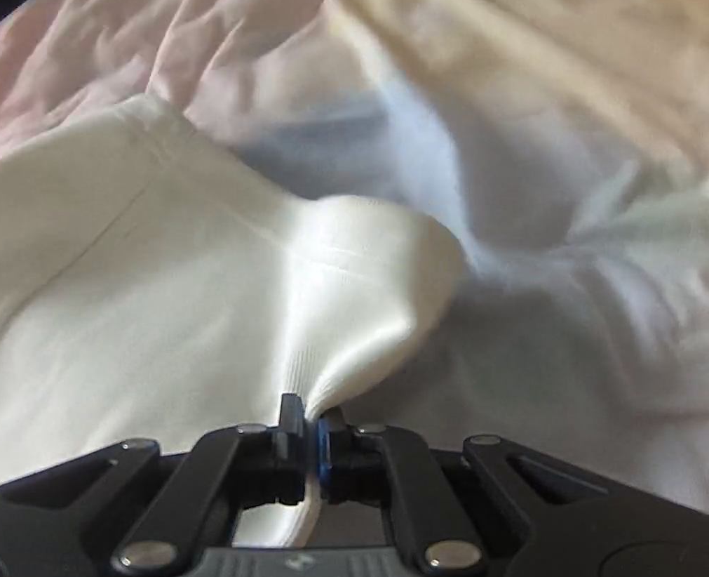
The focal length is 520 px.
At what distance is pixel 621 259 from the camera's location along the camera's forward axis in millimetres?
198

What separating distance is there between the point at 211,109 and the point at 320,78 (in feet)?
0.220

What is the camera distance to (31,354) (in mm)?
186

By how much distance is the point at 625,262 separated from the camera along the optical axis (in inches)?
7.74

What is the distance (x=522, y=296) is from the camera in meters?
0.189

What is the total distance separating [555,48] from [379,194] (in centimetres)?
14.5

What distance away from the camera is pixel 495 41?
277 millimetres

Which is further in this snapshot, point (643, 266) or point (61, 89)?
point (61, 89)

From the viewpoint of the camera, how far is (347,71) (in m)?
0.285

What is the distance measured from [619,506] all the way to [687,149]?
0.759 ft

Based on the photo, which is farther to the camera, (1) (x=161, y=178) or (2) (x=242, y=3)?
(2) (x=242, y=3)

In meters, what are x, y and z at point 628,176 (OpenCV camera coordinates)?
(0.133, -0.053, 0.222)

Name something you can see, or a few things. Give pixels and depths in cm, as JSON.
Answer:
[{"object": "bed sheet", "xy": [610, 141], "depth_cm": 23.4}]

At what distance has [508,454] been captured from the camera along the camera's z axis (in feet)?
0.282

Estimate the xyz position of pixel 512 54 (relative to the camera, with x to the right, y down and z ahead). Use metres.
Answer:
(0.094, -0.134, 0.271)

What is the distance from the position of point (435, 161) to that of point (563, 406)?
0.398 feet

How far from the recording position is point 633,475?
15.3 centimetres
